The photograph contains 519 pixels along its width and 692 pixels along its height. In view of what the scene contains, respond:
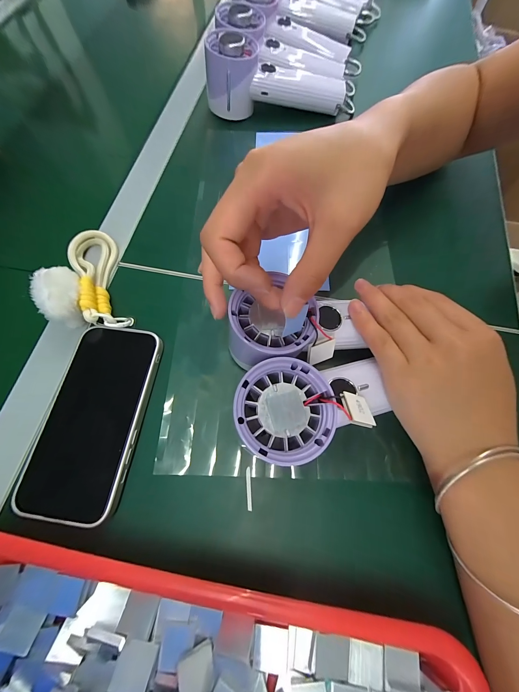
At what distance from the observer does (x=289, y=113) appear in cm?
33.6

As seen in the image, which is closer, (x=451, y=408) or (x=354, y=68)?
(x=451, y=408)

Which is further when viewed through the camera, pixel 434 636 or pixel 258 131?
pixel 258 131

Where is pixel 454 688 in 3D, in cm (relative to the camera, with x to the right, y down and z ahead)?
(11.0, 19.2, 14.0)

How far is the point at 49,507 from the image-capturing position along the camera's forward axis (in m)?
0.18

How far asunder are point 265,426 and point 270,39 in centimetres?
48.6

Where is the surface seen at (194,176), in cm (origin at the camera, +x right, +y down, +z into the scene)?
(-8.8, -22.8, 33.7)

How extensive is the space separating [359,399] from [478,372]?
0.248ft

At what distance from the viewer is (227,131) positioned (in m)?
0.33

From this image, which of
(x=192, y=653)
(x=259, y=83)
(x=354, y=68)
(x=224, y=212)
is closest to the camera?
(x=224, y=212)

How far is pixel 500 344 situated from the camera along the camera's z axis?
156mm

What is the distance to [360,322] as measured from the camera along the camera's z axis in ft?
0.62

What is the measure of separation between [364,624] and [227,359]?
0.20 m

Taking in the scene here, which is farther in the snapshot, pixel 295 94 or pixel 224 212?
pixel 295 94

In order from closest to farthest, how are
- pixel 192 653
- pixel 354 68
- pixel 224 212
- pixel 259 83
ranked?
1. pixel 224 212
2. pixel 192 653
3. pixel 259 83
4. pixel 354 68

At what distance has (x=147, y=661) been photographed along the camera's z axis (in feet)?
0.47

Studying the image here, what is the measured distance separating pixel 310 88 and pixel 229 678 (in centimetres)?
54.6

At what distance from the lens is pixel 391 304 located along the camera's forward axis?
0.19 metres

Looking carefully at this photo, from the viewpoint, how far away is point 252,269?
0.14m

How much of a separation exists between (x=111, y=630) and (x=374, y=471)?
20.2 centimetres

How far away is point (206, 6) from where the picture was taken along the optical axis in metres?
1.23

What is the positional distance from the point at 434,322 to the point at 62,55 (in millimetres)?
2705

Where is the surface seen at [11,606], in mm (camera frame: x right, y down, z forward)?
(-164, 172, 165)
